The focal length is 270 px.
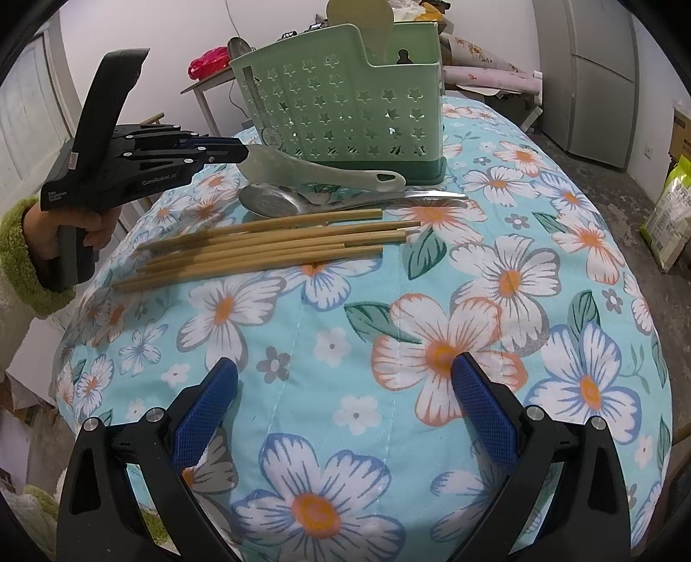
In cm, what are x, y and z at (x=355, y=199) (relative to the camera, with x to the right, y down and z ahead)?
(1.0, -6.4, 19.2)

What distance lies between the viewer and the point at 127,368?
133 millimetres

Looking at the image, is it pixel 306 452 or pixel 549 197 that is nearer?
pixel 306 452

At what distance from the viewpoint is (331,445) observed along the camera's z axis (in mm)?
91

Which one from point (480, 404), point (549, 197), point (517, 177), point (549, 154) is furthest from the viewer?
point (549, 154)

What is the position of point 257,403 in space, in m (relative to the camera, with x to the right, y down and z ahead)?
(-0.039, 0.054, 0.109)

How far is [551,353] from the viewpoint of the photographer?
0.298 feet

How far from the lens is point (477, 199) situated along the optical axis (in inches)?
6.77

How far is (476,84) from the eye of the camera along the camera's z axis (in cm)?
117.5

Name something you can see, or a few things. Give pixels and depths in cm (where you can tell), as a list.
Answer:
- quilted floral tablecloth (454, 346): 10.9 cm
- bamboo chopsticks (268, 246): 17.3 cm
- metal spoon (302, 199): 19.7 cm
- pale green rice paddle (319, 171): 19.1 cm
- fuzzy green sleeve (21, 255)

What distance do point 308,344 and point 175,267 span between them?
0.459ft

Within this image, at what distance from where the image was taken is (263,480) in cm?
8.4

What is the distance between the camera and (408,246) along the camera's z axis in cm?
15.5

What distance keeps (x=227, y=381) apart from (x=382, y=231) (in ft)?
0.408

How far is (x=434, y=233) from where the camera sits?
0.514ft

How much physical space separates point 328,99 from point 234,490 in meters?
0.251

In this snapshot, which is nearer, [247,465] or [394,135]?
[247,465]

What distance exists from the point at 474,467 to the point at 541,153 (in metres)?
0.312
